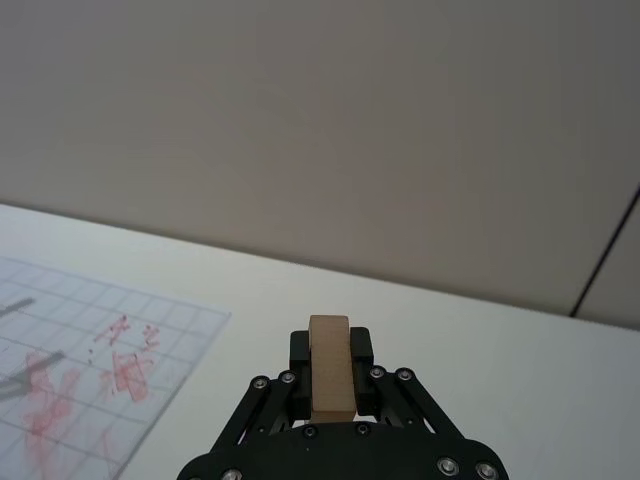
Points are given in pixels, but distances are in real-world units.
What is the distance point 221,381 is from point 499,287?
263 millimetres

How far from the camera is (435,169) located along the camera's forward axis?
32.7 cm

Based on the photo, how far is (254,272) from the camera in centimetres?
41.8

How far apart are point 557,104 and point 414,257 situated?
0.175m

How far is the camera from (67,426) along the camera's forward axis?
11.13 inches

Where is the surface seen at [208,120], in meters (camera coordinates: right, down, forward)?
(-0.107, -0.115, 0.377)

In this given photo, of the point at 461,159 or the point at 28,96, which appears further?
the point at 28,96

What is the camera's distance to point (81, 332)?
0.349 meters

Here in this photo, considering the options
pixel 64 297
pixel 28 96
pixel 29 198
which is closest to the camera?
pixel 64 297

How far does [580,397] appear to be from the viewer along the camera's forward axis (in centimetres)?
29.8

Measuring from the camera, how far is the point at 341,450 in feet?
0.337

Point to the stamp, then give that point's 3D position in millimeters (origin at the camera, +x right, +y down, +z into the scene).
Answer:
(329, 365), at (4, 49, 155)

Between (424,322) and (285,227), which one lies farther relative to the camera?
(285,227)

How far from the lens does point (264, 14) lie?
0.304 metres

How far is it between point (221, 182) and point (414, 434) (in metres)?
0.353

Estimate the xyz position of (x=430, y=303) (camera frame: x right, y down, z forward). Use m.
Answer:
(0.105, 0.060, 0.374)

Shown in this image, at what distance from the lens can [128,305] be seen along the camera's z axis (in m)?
0.375

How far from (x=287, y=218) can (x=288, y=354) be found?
0.143 meters
